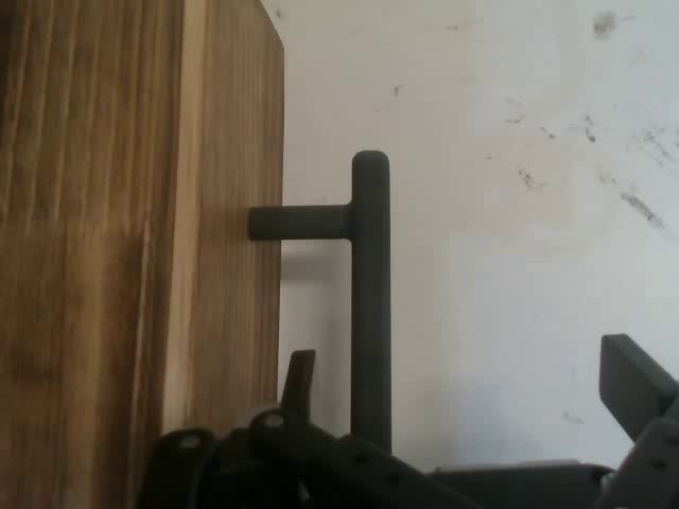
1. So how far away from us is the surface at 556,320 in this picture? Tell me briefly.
The z-distance from the camera to the surface at 556,320 is 11.6 inches.
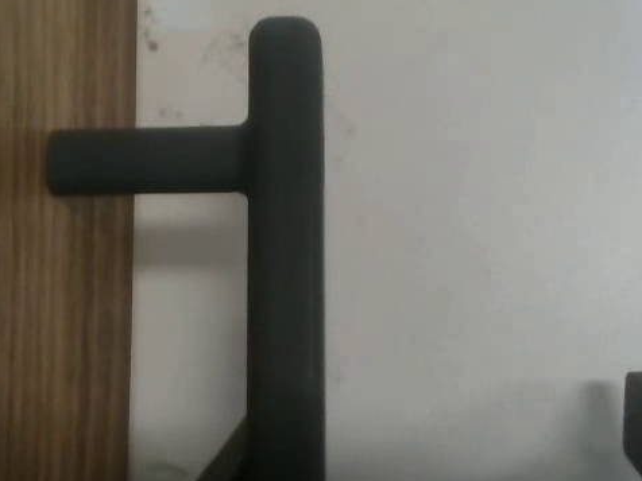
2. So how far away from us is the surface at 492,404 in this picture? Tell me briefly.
The z-distance from the camera to the surface at 492,404 is 8.5 inches.
